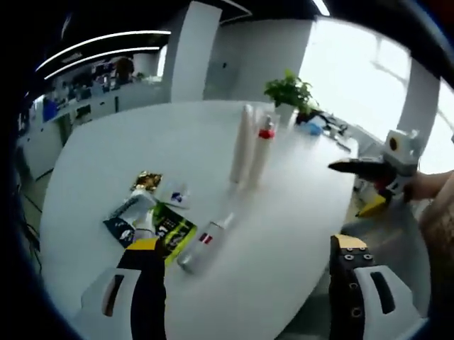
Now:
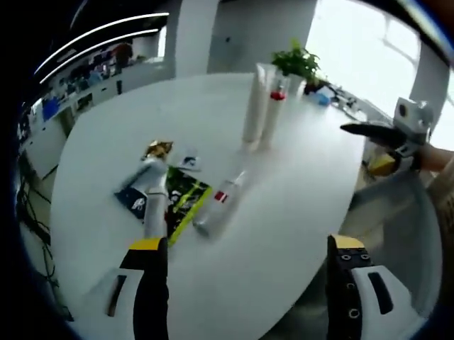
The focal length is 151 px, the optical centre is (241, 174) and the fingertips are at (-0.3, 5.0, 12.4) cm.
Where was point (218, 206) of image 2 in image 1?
[202, 247]
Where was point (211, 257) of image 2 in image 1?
[195, 294]
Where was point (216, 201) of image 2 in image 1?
[200, 242]
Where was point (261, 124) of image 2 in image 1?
[248, 165]
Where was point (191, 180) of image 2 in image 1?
[177, 217]
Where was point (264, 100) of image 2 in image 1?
[252, 140]
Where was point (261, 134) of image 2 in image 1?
[248, 175]
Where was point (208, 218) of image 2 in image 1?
[192, 258]
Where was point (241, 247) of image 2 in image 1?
[224, 286]
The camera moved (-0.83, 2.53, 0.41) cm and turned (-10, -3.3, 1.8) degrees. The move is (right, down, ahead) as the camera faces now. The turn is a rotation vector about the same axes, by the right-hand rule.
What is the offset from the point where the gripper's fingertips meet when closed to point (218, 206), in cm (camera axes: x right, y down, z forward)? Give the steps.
Same point in image 1: (202, 247)
Lens distortion: too large to triangulate
Depth ≈ 19.1 cm
Right of the camera = (x - centre x) × depth / focal length = (218 - 241) × 19.1 / 151 = -2.9 cm
Down from the camera = (y - centre y) × depth / focal length = (206 - 174) × 19.1 / 151 = 4.0 cm
Offset = (right, down, depth) - fingertips = (-2.9, 4.0, 19.1) - (-0.3, 5.0, 12.4) = (-2.6, -1.0, 6.7) cm
Would the fingertips close on that exact spot? no
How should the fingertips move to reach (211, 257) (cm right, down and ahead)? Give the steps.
Same point in image 1: (195, 294)
Lens distortion: too large to triangulate
Depth ≈ 16.7 cm
Right of the camera ≈ -3.9 cm
Down from the camera ≈ 10.5 cm
Offset = (right, down, depth) - fingertips = (-3.9, 10.5, 16.7) - (-0.3, 5.0, 12.4) = (-3.6, 5.5, 4.3) cm
Would the fingertips close on that exact spot? no
